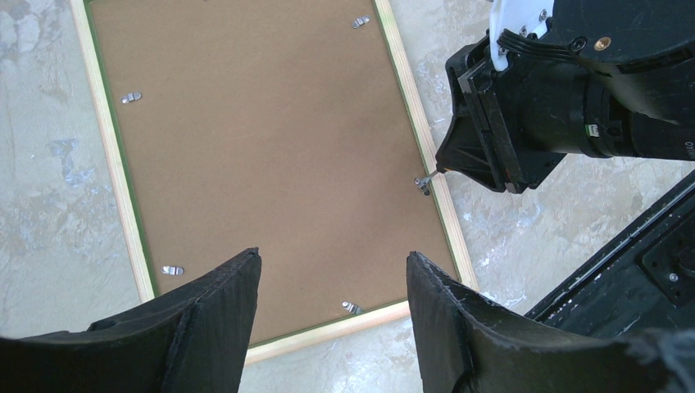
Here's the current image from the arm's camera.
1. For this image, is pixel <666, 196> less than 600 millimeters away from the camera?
Yes
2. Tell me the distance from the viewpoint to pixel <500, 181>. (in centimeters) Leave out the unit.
24.1
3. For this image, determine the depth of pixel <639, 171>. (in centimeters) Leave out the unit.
40.3
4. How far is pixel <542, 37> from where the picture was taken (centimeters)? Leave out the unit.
18.8
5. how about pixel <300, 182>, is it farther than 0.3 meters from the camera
Yes
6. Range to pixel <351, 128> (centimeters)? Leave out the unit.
38.4
